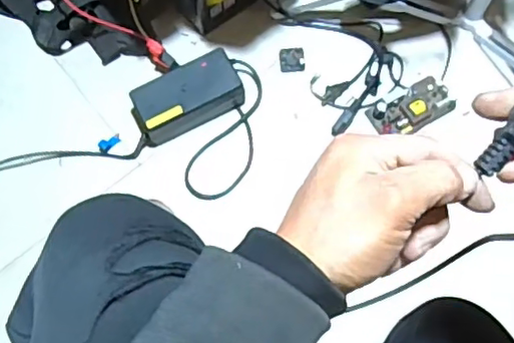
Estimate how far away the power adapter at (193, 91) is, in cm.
95.2
